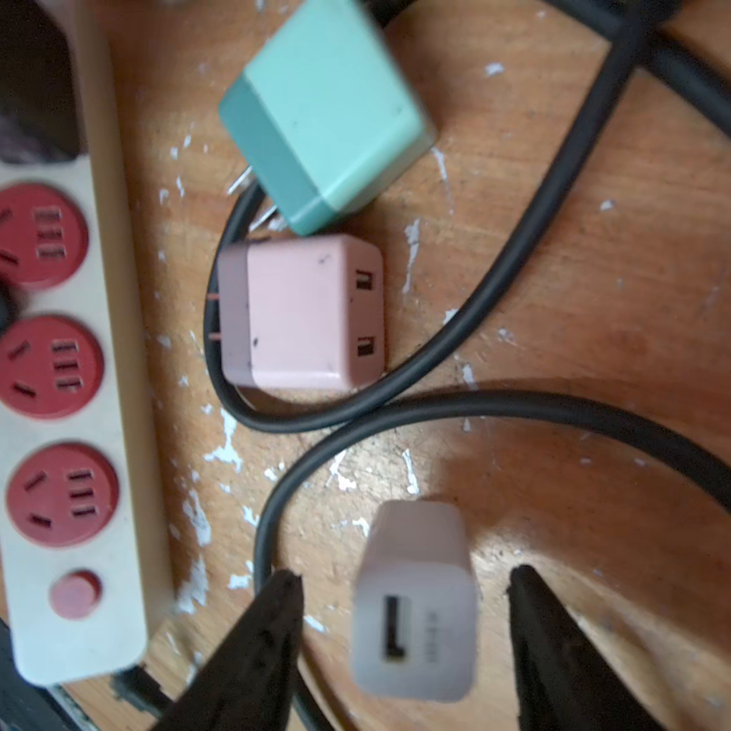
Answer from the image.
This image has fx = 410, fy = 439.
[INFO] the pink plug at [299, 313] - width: 5.0 centimetres
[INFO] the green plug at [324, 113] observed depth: 10.2 centimetres
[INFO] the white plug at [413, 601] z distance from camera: 8.4 centimetres
